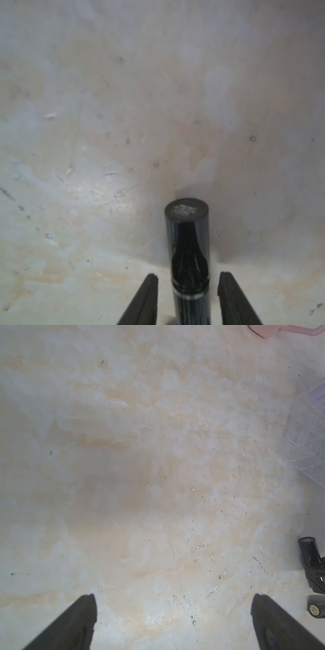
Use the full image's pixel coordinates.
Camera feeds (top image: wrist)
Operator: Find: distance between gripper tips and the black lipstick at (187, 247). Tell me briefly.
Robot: Measured at the fingertips, my distance to the black lipstick at (187, 247) is 0.027 meters.
